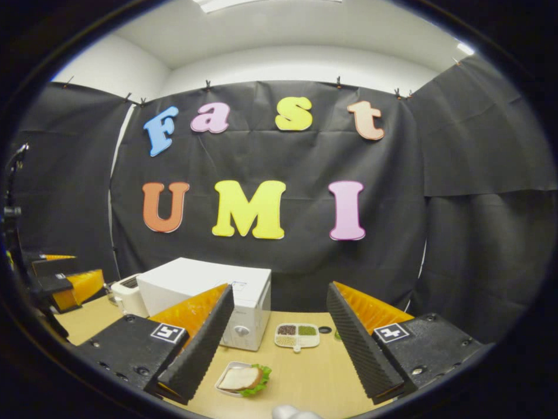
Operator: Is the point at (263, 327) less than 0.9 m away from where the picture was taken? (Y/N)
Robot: Y
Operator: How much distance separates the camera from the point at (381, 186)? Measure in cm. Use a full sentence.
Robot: The point at (381, 186) appears at a camera distance of 80.6 cm.
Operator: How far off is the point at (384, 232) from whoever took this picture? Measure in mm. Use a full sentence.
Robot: Seen from the camera, the point at (384, 232) lies at a depth of 802 mm.
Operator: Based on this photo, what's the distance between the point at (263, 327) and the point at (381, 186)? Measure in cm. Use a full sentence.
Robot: The straight-line distance between the point at (263, 327) and the point at (381, 186) is 85.0 cm.
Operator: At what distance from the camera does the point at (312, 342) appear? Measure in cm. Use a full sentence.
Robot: The depth of the point at (312, 342) is 46.9 cm.
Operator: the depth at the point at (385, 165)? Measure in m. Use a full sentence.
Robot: The z-distance from the camera to the point at (385, 165) is 0.797 m.
